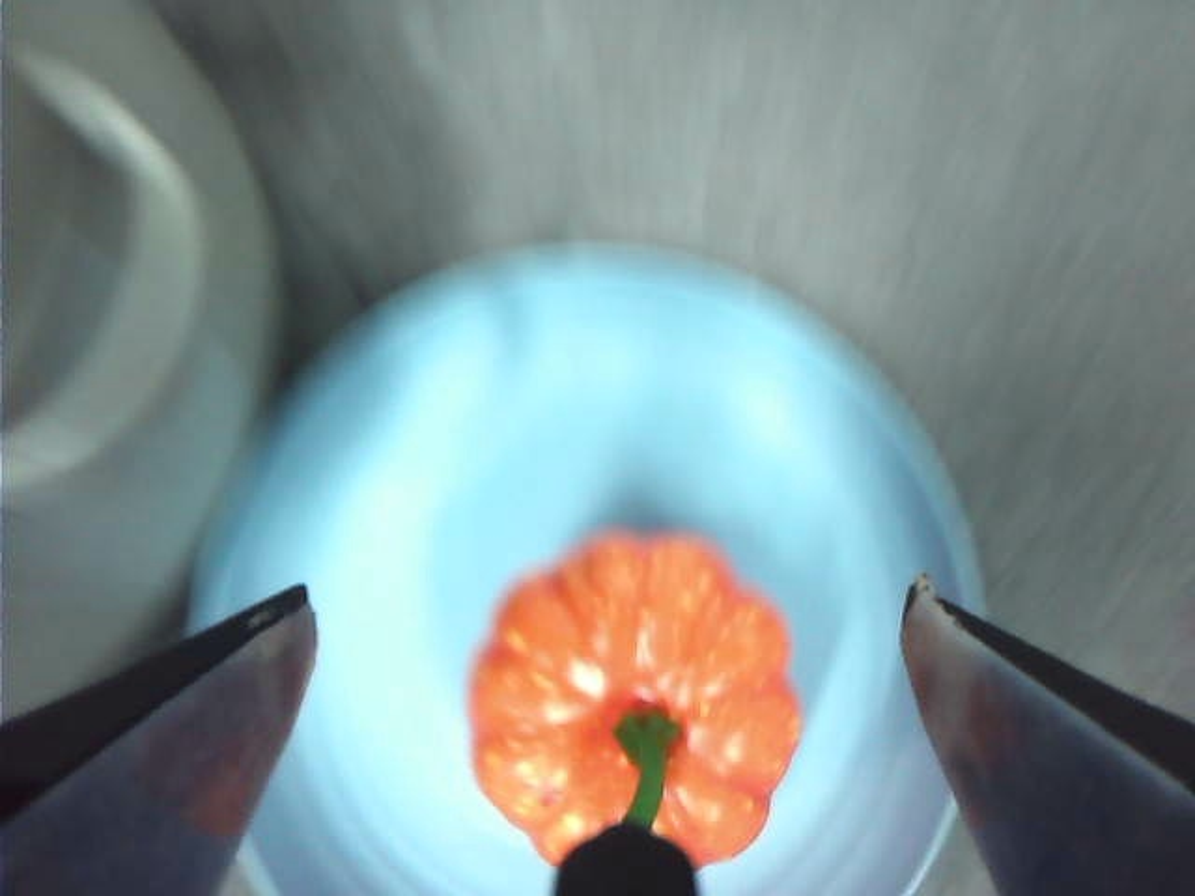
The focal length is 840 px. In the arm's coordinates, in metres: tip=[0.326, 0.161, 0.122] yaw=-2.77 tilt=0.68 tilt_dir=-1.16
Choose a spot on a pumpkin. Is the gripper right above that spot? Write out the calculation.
Pumpkin: pixel (635, 717)
Going straight down, the gripper lands at: (617, 636)
Error right in the image: about 0.003 m
Error up in the image: about -0.016 m
Image right, in the arm's axes = (cos(yaw), sin(yaw)) = (cos(-2.77), sin(-2.77)) = (-0.932, -0.363)
Image up, in the arm's axes = (-sin(yaw), cos(yaw)) = (0.363, -0.932)
Move = error right * image right + error up * image up = 0.003 * (-0.932, -0.363) + (-0.016) * (0.363, -0.932) = (-0.009, 0.014) m
Target = tip + move = (0.326, 0.161) + (-0.009, 0.014) = (0.317, 0.175) m
Distance to move = sqrt((-0.009)^2 + 0.014^2) = 0.017 m
Lined up (within 0.02 m)? 0.017 < 0.02, so yes
